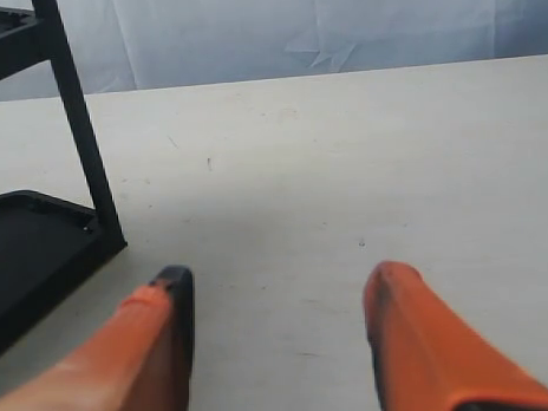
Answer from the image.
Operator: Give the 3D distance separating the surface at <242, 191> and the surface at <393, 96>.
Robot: 21.8 cm
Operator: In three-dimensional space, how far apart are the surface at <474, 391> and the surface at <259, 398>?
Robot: 26.6 cm
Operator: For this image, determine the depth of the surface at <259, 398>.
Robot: 32.7 cm
